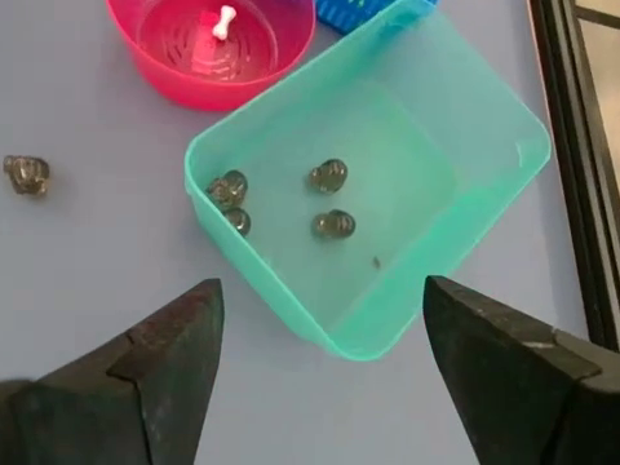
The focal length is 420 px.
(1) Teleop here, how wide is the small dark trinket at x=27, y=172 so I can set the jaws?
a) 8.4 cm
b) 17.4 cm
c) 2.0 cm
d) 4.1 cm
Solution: c
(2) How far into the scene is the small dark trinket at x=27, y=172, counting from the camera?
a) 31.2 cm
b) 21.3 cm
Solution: b
